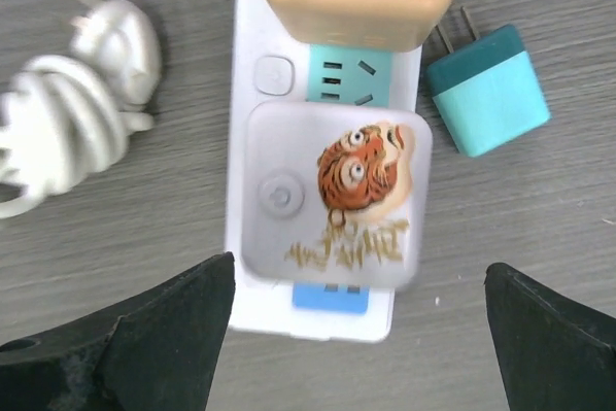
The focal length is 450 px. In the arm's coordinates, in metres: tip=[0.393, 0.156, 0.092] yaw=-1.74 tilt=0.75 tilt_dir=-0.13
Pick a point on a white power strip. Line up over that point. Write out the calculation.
White power strip: pixel (272, 58)
Going straight down, the gripper lands at: (358, 269)
Error right in the image ≈ -0.038 m
Error up in the image ≈ 0.078 m
Image right, in the arm's axes = (cos(yaw), sin(yaw)) = (cos(-1.74), sin(-1.74)) = (-0.168, -0.986)
Image up, in the arm's axes = (-sin(yaw), cos(yaw)) = (0.986, -0.168)
Move = error right · image right + error up · image up = -0.038 · (-0.168, -0.986) + 0.078 · (0.986, -0.168) = (0.083, 0.024) m
Goal = tip + move = (0.393, 0.156) + (0.083, 0.024) = (0.476, 0.180) m
Distance to move = √(0.083² + 0.024²) = 0.086 m
Lined up before the move (within 0.02 m)? 0.086 ≥ 0.02, so no
